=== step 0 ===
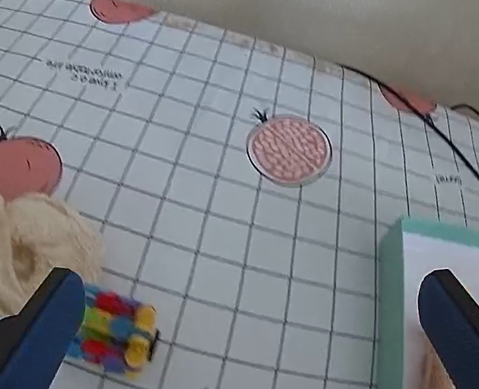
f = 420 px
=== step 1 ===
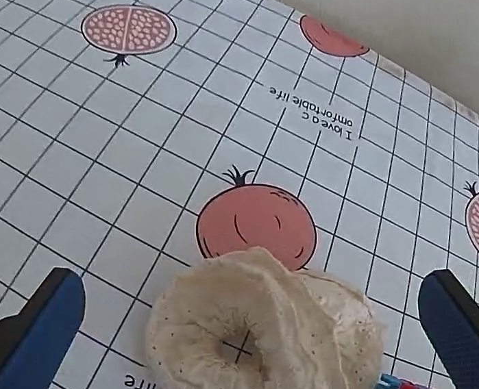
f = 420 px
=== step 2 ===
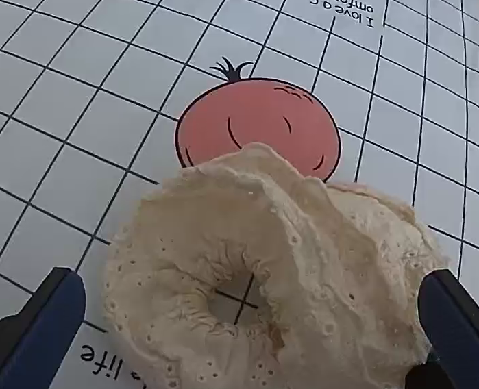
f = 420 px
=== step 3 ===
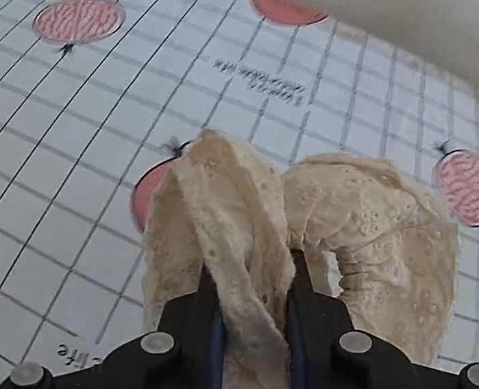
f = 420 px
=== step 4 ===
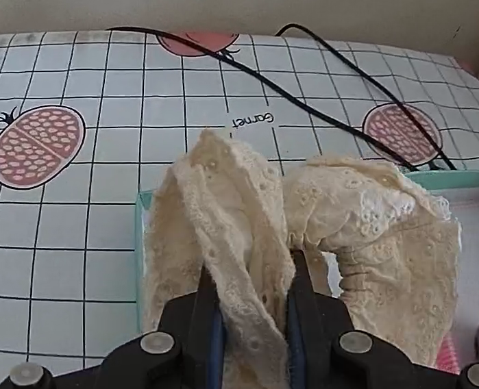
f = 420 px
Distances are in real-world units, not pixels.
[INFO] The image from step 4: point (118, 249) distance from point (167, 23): 10.6 inches
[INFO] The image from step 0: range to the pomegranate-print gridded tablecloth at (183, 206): 10.5 inches
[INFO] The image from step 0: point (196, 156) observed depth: 11.4 inches
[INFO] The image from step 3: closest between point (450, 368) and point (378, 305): Point (378, 305)
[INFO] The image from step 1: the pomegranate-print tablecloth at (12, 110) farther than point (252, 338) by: 1.6 inches
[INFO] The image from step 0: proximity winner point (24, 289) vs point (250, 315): Point (24, 289)
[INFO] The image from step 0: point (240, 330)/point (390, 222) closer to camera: Point (240, 330)
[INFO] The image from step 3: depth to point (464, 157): 11.6 inches
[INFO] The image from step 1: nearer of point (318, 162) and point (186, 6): Point (318, 162)
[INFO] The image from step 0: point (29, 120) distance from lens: 10.8 inches
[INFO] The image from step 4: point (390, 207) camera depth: 4.8 inches
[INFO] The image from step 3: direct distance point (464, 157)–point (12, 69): 13.5 inches
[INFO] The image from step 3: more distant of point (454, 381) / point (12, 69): Point (12, 69)
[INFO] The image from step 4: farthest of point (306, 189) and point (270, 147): Point (270, 147)
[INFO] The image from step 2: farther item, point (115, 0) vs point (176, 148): Point (115, 0)
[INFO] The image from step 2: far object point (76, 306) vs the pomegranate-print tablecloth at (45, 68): The pomegranate-print tablecloth at (45, 68)
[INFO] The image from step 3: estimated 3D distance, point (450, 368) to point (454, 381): 6.9 inches
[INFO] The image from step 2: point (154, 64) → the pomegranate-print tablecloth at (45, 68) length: 2.0 inches
